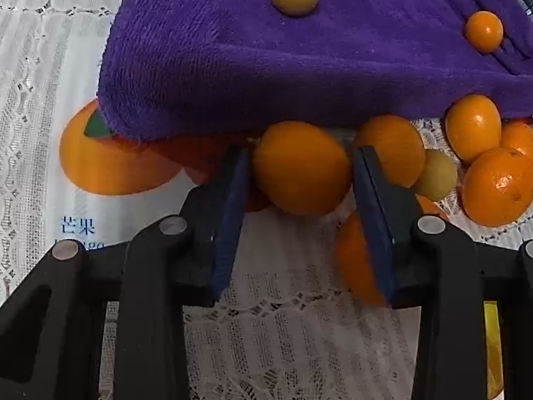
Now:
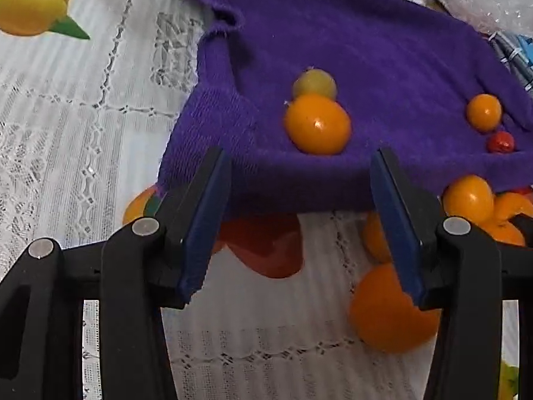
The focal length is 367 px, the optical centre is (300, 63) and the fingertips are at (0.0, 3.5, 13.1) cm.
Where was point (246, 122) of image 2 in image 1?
[206, 9]
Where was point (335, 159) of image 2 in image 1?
[317, 62]
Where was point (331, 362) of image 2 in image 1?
[312, 319]
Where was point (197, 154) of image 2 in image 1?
[143, 50]
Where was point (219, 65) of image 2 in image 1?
out of view
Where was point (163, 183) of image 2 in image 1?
[104, 91]
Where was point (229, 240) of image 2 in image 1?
[186, 163]
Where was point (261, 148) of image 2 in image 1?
[225, 43]
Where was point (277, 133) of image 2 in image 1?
[247, 28]
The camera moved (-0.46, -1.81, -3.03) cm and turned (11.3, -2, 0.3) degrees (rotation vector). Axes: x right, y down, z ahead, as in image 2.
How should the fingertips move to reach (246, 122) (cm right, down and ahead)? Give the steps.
Same point in image 1: (206, 9)
Lens distortion: small
Without the rotation = (206, 9) rotated by (-11.3, 2, -0.3) degrees = (220, 82)
Disparity in y = 82 - 122 = -40 px
Pixels from centre = 82 - 63 = 19 px
Depth = (focal length * move down - pixels from centre * move ahead) / disparity = (367 * (-1.81) - 19 * (-3.03)) / (-40) = (-664.27 - (-57.57)) / (-40) = -606.7 / (-40) = 15.2 cm
Right of the camera = (x - centre x) * depth / focal length = (246 - 300) * 15.2 / 367 = -2.2 cm
Down from the camera = (y - centre y) * depth / focal length = (122 - 63) * 15.2 / 367 = 2.4 cm
From the fingertips = (right, down, depth) - fingertips = (-2.2, 2.4, 15.2) - (0.0, 3.5, 13.1) = (-2.2, -1.1, 2.1) cm
Between the fingers? no
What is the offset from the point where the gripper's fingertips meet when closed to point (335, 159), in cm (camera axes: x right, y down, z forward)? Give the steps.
Same point in image 1: (317, 62)
Lens distortion: too large to triangulate
Depth ~ 15.9 cm
Right of the camera ~ 1.6 cm
Down from the camera ~ 4.3 cm
From the fingertips = (right, down, depth) - fingertips = (1.6, 4.3, 15.9) - (0.0, 3.5, 13.1) = (1.6, 0.8, 2.8) cm
Between the fingers? no
